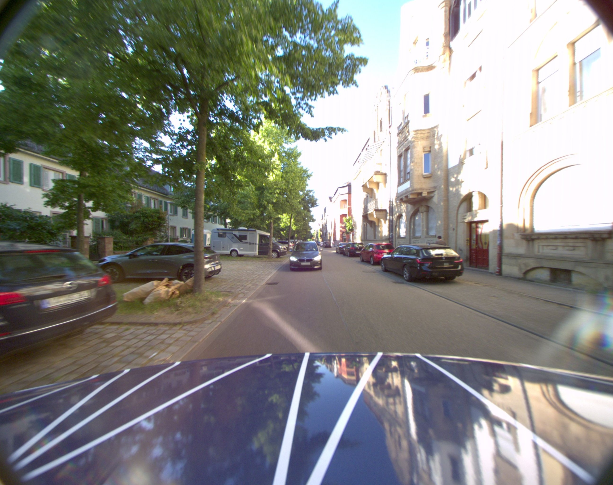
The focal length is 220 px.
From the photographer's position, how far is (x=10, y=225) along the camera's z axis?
9315mm

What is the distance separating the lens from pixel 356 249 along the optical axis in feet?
68.2

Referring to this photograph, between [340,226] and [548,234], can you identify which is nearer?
[548,234]

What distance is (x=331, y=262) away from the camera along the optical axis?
16779mm

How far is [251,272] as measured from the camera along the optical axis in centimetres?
1164

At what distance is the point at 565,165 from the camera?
6538 mm

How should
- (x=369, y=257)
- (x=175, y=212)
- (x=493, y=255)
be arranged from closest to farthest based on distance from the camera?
(x=493, y=255) → (x=369, y=257) → (x=175, y=212)

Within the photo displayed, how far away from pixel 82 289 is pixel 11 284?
62cm

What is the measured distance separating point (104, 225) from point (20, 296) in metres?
20.0

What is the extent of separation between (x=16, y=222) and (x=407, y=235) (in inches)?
867

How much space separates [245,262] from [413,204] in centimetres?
1297

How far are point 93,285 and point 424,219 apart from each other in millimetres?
15530

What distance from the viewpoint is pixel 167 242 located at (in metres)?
19.2

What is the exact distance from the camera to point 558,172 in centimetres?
681

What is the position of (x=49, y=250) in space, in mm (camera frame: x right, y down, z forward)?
(-13071, 267, 10902)

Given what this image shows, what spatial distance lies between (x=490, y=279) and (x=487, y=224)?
9.55ft

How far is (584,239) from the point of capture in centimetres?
596

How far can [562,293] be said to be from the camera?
20.5ft

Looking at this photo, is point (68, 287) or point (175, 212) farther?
point (175, 212)

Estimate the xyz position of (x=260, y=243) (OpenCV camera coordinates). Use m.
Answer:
(-4.25, -0.16, 19.50)

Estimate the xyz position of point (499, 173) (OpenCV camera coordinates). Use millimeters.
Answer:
(7778, -2863, 8722)

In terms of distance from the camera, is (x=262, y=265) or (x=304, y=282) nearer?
(x=304, y=282)

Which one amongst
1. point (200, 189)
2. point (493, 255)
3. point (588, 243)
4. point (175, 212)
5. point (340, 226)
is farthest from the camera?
point (340, 226)
